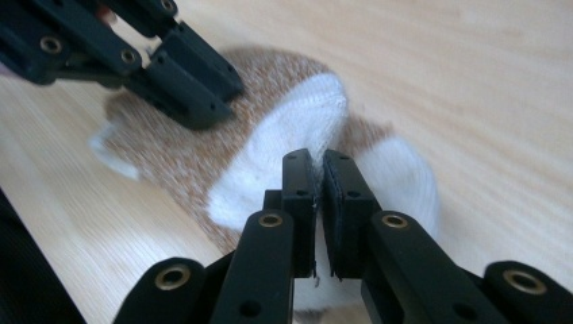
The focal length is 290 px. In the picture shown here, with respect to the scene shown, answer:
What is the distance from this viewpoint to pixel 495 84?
0.694 feet

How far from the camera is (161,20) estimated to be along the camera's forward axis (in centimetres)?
15.7

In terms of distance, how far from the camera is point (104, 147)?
8.36 inches

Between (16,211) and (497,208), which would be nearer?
(497,208)

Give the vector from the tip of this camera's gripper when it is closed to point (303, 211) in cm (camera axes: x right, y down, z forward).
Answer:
(-0.4, 0.6, -3.8)

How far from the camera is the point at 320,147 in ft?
0.353

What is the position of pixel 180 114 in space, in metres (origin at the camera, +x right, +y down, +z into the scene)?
(-0.061, -0.028, 0.170)

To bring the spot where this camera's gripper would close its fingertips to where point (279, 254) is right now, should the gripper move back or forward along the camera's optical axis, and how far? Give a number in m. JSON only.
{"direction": "back", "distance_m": 0.055}

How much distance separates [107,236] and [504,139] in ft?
0.872

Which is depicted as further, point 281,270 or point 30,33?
point 30,33

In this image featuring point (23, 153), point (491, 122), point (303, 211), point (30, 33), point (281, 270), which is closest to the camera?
point (281, 270)

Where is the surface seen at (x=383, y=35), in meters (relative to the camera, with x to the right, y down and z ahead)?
(0.082, -0.107, 0.247)

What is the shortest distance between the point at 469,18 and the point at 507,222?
177 millimetres

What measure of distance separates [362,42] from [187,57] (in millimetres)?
151

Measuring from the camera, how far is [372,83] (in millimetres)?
224

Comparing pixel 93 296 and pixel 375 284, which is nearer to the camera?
pixel 375 284

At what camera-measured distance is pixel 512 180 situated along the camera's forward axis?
177 mm

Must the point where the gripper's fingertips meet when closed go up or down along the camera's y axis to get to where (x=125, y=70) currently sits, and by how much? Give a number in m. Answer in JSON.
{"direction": "up", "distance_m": 0.048}

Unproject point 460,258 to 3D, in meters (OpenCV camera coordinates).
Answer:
(0.096, 0.053, 0.160)

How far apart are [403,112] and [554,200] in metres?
0.100

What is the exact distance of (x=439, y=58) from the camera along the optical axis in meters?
0.228

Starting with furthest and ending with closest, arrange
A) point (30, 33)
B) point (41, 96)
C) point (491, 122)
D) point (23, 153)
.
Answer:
1. point (41, 96)
2. point (23, 153)
3. point (491, 122)
4. point (30, 33)

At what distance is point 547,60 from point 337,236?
0.817 feet

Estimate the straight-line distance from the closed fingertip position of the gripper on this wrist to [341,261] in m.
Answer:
0.042

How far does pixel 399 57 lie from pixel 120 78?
199 millimetres

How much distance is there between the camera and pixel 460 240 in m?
0.165

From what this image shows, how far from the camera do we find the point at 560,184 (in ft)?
0.569
